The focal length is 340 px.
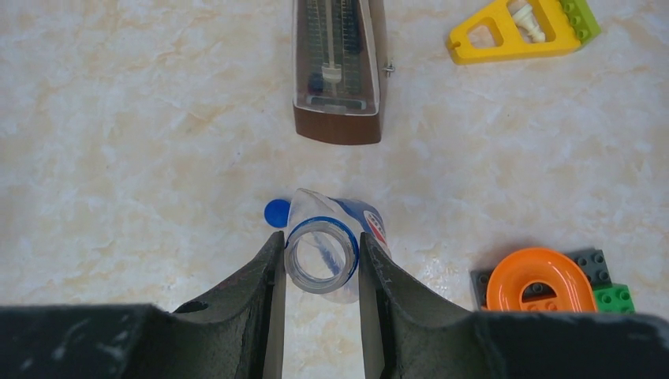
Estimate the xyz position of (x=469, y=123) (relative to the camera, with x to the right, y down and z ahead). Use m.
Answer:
(0.146, -0.074, 0.367)

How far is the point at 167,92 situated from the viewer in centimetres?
39.3

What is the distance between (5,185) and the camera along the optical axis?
1.276 ft

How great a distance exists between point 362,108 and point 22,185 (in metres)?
0.399

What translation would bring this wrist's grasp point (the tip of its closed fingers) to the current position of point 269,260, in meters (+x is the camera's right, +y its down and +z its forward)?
(-0.018, 0.002, -0.036)

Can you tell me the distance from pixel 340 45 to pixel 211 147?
0.686 ft

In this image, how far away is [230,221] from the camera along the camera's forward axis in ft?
1.205

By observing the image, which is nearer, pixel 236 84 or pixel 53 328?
pixel 53 328

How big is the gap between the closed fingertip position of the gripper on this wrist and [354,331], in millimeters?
110

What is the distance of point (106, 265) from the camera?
369 mm

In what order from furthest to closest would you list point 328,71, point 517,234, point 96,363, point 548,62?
point 548,62, point 517,234, point 328,71, point 96,363

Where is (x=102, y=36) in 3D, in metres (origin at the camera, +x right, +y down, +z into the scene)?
(-0.281, -0.188, 0.409)

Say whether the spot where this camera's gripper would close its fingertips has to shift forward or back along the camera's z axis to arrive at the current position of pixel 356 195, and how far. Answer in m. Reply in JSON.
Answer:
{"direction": "forward", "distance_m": 0.214}

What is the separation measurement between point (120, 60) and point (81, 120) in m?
0.084

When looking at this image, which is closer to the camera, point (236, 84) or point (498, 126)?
point (498, 126)

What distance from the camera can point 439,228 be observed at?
0.353 metres

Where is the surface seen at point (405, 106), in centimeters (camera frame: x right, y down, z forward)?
(7.7, -9.3, 37.4)

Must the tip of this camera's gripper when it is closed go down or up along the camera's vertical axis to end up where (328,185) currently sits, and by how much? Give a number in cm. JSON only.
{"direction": "up", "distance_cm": 2.7}

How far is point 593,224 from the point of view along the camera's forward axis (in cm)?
34.4

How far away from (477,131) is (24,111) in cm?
52.5

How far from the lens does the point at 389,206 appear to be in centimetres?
35.9

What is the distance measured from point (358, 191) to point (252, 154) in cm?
12.3

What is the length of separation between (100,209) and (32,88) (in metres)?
0.177

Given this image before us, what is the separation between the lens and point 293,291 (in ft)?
0.274

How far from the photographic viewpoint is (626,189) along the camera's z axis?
34.7 cm

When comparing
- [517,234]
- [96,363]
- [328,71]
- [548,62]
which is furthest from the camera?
[548,62]

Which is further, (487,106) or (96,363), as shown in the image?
(487,106)
